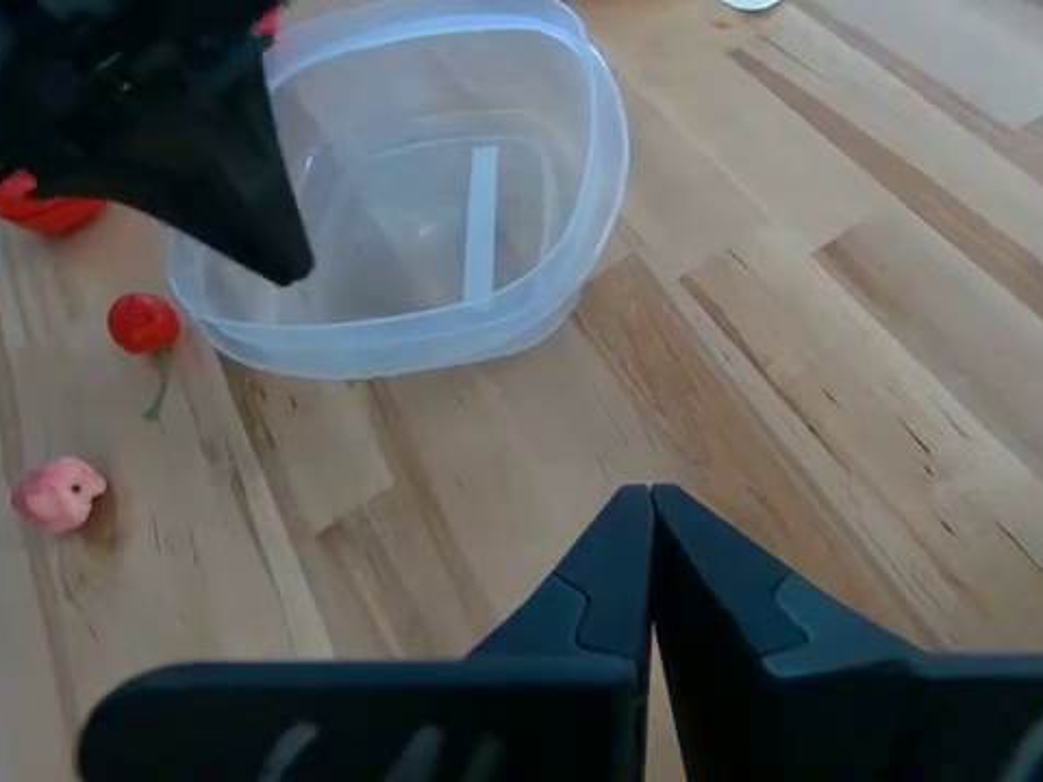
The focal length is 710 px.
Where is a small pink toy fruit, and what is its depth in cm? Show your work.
Pixel: (57, 492)
Edges: (34, 472), (88, 518)
Size in the image = sqrt((88 - 34)**2 + (518 - 472)**2) = 71 px
Actual size ~ 2.6 cm
Depth = focal length * actual size / size in the image = 710 * 2.6 / 71 = 26.0 cm
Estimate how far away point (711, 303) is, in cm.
27.4
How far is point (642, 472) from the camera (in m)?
0.248
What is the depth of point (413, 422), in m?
0.272
